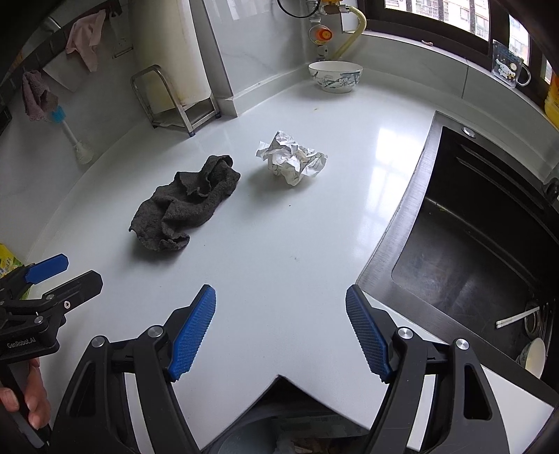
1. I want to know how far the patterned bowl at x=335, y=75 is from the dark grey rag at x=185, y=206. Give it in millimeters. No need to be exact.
363
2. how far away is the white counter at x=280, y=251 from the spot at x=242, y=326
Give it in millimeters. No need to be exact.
74
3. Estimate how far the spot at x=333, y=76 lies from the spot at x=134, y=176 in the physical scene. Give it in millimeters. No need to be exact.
425
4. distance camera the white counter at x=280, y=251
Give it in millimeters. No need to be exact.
196
